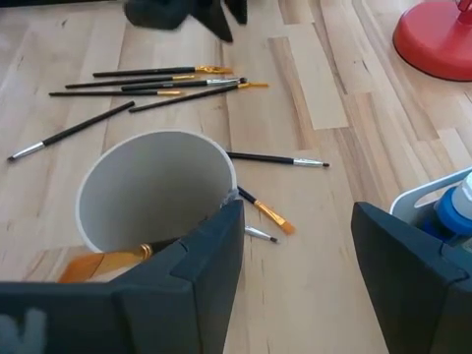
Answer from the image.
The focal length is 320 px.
Viewing this image upside down (turned, not mirrored), which side of the brush at [285, 225] is the cup at [158, 185] on, left or right?
a: right
b: left
a
Which direction, left or right, is a sideways-moving arm going if it passes over the brush at [285, 225] before the cup at [158, 185]?
a: left
b: right
a
